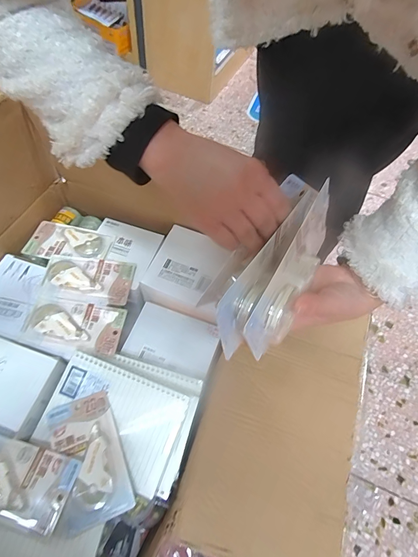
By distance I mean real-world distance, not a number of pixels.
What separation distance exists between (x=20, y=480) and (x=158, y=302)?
0.343m

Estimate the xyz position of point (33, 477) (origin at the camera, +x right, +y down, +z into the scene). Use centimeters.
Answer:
(-23.6, 26.8, 44.8)

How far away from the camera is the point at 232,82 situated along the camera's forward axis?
1.484 m

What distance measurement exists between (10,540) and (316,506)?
39.5 centimetres

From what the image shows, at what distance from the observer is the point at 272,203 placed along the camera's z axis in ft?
0.931

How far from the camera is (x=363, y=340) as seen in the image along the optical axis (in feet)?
1.857

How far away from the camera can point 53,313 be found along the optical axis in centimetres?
57.5

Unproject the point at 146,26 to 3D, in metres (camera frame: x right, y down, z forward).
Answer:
(-0.233, -0.937, 1.234)

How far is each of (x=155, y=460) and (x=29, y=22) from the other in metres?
0.514

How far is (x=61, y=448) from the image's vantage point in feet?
1.545

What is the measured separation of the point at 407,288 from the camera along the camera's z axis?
1.016 ft

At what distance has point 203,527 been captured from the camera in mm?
417

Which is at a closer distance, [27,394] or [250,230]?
[250,230]

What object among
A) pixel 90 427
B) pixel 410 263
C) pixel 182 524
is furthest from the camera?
pixel 90 427

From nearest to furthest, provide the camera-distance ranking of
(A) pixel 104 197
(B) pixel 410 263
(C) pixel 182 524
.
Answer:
(B) pixel 410 263 < (C) pixel 182 524 < (A) pixel 104 197

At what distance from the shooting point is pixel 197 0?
4.082 feet

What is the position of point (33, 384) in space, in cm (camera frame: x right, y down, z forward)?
(-26.9, 16.1, 50.7)

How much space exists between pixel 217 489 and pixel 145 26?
1472 mm

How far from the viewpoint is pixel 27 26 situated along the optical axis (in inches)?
9.84

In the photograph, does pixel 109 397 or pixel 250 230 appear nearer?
pixel 250 230

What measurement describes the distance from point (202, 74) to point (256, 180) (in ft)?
4.243

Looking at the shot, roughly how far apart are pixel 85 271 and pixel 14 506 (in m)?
0.365

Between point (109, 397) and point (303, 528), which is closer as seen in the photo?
point (303, 528)
